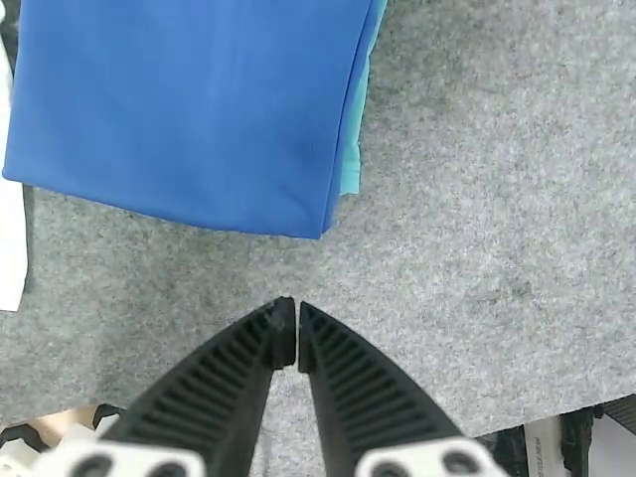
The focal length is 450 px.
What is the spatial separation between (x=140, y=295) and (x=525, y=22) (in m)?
0.262

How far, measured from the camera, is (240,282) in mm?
259

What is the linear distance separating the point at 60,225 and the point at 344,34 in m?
0.176

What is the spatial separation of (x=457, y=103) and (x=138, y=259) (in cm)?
19.8

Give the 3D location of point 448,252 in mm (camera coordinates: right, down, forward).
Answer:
(74, 8, 275)

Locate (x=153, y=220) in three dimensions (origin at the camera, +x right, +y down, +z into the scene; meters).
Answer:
(-0.095, -0.010, 0.243)

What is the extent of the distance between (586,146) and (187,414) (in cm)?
27.7

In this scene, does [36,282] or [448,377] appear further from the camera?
[448,377]

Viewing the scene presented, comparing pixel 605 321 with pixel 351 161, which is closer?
pixel 351 161

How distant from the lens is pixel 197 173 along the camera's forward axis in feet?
0.640

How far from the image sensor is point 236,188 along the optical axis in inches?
7.65

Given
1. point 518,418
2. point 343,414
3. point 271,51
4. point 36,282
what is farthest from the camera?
point 518,418

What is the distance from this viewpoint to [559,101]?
263 millimetres

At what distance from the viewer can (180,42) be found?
0.184m

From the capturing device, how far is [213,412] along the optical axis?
3.45 inches

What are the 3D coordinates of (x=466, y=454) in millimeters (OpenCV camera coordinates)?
(23, 36, 74)

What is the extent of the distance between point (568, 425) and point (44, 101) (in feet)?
3.835

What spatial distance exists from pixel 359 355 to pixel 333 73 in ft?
0.377

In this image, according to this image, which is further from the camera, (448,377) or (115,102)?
(448,377)

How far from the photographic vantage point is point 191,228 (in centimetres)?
24.7

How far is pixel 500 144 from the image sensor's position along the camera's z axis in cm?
26.3

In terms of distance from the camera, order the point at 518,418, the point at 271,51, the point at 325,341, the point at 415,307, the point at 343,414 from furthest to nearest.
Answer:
1. the point at 518,418
2. the point at 415,307
3. the point at 271,51
4. the point at 325,341
5. the point at 343,414

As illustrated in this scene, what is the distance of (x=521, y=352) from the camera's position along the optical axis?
30.1 centimetres
